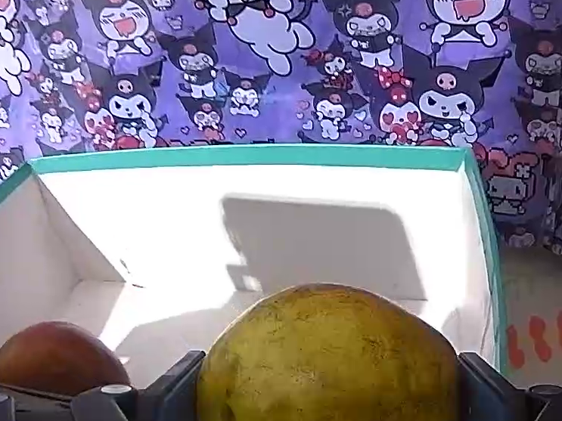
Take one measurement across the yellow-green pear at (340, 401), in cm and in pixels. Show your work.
Physical size ≈ 5.7 cm
Edge pixels: (197, 401), (459, 401)
Size in the image = 459 − 197 = 262 px
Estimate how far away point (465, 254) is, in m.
0.29
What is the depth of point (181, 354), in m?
0.34
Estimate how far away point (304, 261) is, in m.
0.35
